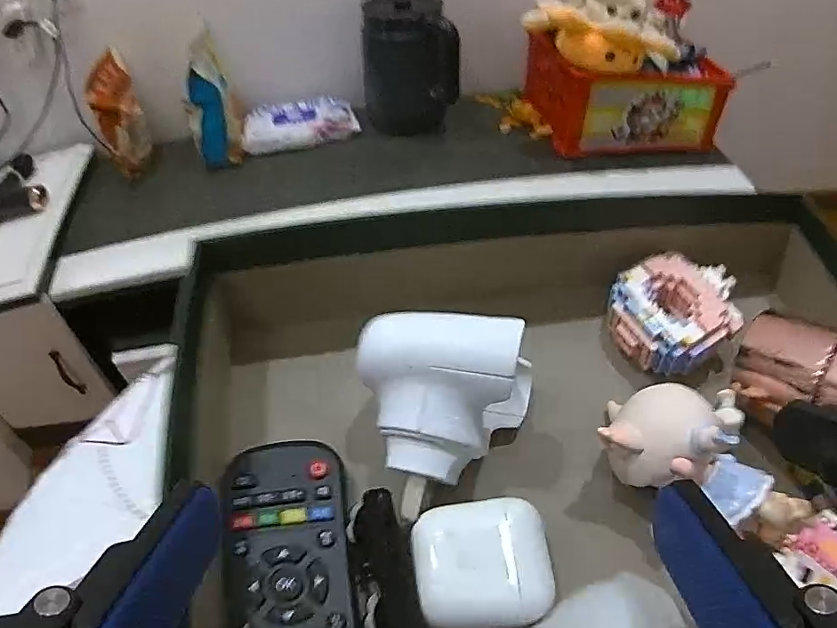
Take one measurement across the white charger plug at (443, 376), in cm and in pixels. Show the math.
Real span ≈ 5.3 cm
Edges: (443, 313), (443, 484)
Span in the image = 484 - 313 = 171 px
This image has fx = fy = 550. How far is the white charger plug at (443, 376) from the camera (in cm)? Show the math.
Depth = focal length · real span / span in the image = 550 · 5.3 / 171 = 17.0 cm
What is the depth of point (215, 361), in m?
0.198
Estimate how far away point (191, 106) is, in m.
0.744
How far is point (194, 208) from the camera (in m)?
0.770
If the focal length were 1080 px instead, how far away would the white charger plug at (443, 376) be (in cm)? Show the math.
Depth = focal length · real span / span in the image = 1080 · 5.3 / 171 = 33.5 cm
